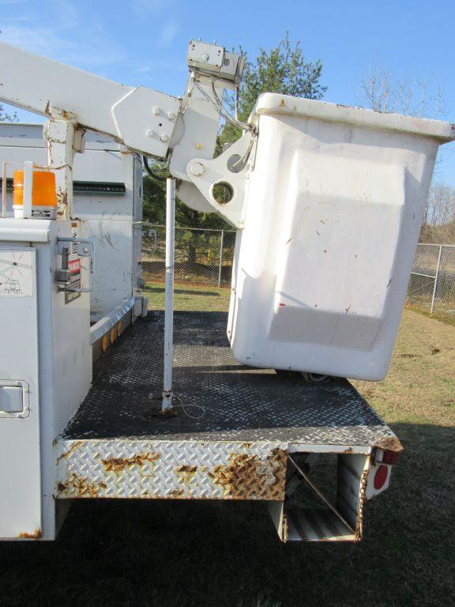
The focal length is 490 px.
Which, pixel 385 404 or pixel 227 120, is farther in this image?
pixel 385 404

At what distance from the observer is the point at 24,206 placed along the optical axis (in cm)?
203

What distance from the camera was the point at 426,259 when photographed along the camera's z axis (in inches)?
582

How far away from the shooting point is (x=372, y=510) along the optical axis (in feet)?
11.1

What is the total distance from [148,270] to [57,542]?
50.7ft

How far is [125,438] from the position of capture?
2.08m

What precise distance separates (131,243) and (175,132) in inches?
78.8

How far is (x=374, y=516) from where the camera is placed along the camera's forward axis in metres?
3.31

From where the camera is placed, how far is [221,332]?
169 inches

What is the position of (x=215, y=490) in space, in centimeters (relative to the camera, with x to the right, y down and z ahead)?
(-5, 77, 203)

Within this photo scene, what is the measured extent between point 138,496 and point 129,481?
0.23 feet

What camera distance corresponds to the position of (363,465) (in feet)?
7.09

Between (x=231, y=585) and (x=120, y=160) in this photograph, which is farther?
(x=120, y=160)

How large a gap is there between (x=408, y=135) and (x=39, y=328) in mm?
1972

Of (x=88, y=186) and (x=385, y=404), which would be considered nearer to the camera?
(x=88, y=186)

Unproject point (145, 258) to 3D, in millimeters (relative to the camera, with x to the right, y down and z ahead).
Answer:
(-3185, -1739, 19234)

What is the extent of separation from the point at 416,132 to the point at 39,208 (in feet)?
6.02

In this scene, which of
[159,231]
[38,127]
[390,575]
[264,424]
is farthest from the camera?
[159,231]

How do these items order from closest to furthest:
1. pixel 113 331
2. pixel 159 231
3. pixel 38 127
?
1. pixel 113 331
2. pixel 38 127
3. pixel 159 231

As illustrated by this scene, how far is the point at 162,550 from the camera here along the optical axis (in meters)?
2.82

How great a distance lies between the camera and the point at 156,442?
2.03 m

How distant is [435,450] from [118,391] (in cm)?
310

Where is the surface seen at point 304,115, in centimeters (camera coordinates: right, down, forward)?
(38, -92, 242)
